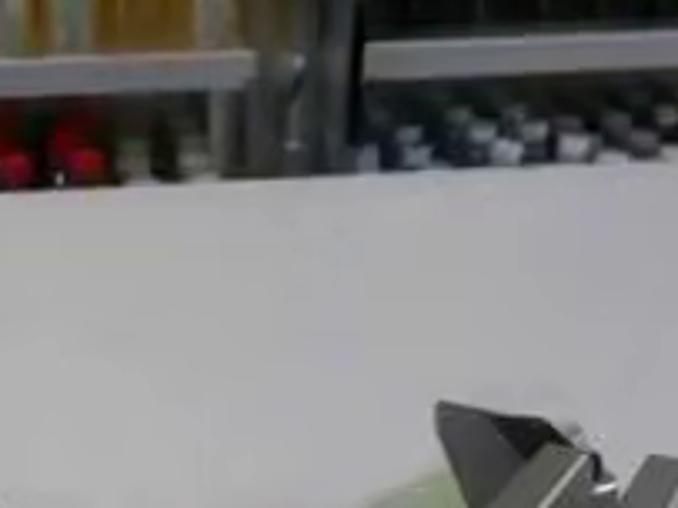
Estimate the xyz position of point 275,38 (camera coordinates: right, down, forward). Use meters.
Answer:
(-0.065, -0.215, 1.089)

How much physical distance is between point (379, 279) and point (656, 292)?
13.2 cm

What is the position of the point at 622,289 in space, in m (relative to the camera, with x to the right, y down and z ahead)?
(0.133, 0.015, 0.559)

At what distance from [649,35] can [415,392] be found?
2.976 feet

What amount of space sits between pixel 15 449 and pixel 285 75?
0.737 m

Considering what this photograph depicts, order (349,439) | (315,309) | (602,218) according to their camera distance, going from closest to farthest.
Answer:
(349,439) < (315,309) < (602,218)

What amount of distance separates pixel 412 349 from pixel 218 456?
0.115 m

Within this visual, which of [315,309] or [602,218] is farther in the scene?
[602,218]

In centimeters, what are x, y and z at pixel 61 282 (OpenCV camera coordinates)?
(-13.2, 1.4, 51.3)

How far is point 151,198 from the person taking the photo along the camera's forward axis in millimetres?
604

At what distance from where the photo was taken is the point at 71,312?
1.602 ft

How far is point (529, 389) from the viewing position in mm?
470

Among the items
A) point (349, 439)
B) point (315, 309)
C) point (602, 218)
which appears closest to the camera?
point (349, 439)

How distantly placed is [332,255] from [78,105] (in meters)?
0.800

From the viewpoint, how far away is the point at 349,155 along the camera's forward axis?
3.643ft

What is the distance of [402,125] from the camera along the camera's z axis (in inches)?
54.80

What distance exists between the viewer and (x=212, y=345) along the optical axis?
47.4 cm

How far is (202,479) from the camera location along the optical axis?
0.395m

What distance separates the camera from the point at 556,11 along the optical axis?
125.7 centimetres

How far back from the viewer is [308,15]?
41.49 inches

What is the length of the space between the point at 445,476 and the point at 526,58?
880mm

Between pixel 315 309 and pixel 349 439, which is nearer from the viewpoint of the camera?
pixel 349 439

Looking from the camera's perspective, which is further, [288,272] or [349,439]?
[288,272]
